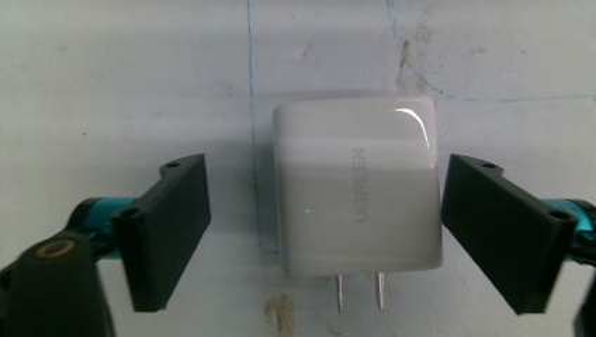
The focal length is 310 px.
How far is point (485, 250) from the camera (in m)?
0.078
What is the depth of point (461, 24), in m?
0.111
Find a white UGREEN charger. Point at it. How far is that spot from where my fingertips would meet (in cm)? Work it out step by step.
Where the fingertips would meet: pixel (324, 188), depth ≈ 11.4 cm
White UGREEN charger: pixel (354, 143), depth ≈ 8.4 cm
Forward = object depth - fingertip depth = 8.4 - 11.4 = -3.0 cm
Right of the fingertips ≈ 0.6 cm
Down from the fingertips ≈ -1.4 cm
Straight-line distance = sqrt(forward^2 + right^2 + down^2) = sqrt((-3.0)^2 + 0.6^2 + (-1.4)^2) = 3.4 cm
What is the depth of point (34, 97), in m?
0.116
